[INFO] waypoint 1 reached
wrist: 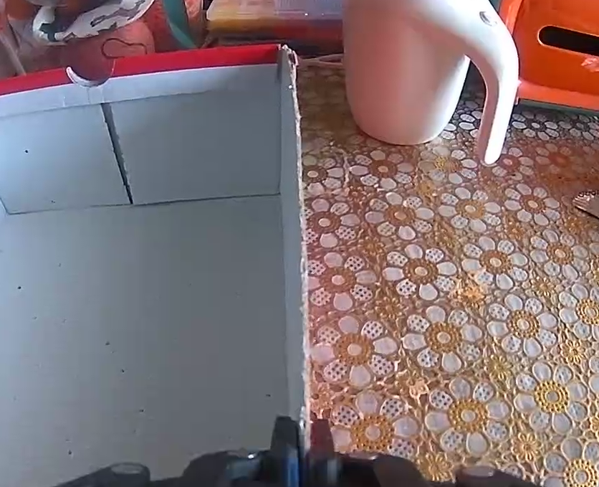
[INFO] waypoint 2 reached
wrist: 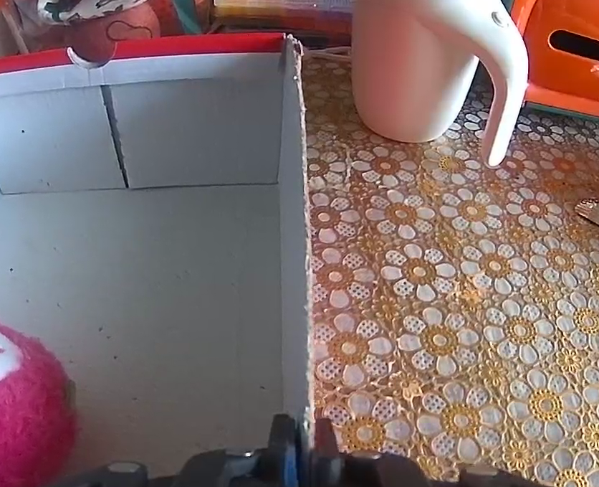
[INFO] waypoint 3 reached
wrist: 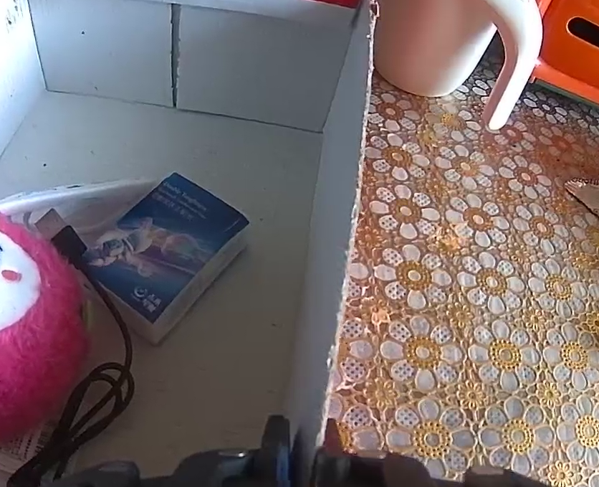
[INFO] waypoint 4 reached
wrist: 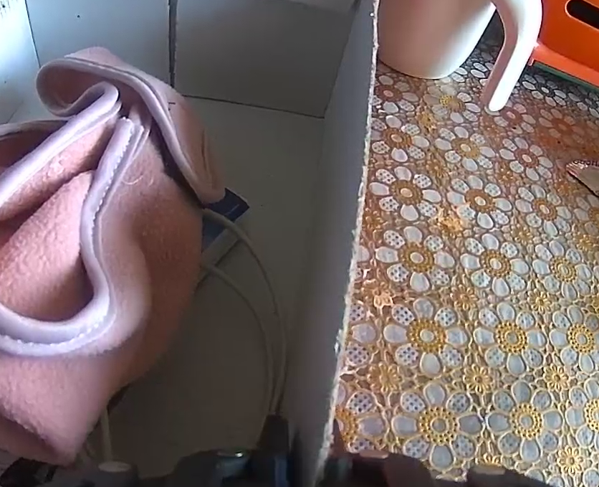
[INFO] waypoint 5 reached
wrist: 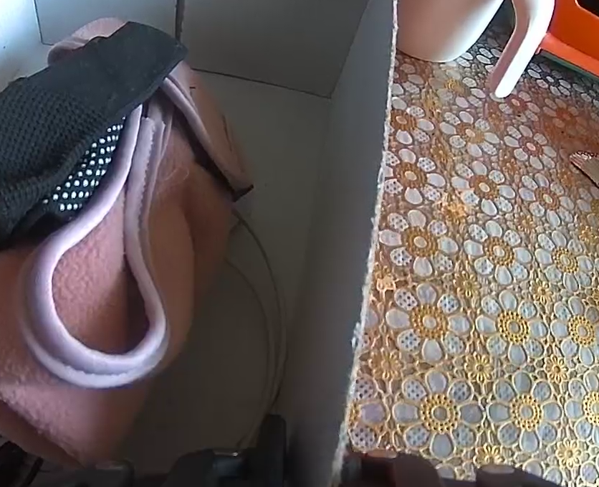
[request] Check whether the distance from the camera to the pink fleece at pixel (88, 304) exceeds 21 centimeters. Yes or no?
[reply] no
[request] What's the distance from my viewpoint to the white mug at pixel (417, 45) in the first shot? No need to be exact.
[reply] I'd estimate 31 centimeters.
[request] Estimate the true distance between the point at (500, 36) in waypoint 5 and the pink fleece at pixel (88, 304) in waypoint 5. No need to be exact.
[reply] The distance is about 40 centimeters.
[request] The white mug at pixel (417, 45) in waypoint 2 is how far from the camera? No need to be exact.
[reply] Maybe 31 centimeters.
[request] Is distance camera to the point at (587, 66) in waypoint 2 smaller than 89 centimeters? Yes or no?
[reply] yes
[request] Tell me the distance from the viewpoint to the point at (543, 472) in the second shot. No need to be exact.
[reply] It's 22 centimeters away.
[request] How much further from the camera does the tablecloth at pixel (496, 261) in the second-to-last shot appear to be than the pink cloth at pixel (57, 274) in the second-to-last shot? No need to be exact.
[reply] 15 centimeters, approximately.
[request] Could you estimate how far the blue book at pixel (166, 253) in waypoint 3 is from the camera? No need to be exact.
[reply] Roughly 24 centimeters.
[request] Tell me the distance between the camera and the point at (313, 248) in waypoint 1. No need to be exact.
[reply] It's about 32 centimeters away.
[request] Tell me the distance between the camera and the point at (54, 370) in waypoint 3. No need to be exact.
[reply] Looks like 18 centimeters.
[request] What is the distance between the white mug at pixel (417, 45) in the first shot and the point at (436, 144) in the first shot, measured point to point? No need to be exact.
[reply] Around 9 centimeters, point to point.
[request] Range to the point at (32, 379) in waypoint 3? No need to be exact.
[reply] It's about 17 centimeters away.
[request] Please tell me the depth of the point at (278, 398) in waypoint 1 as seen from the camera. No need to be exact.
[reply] The depth is 24 centimeters.
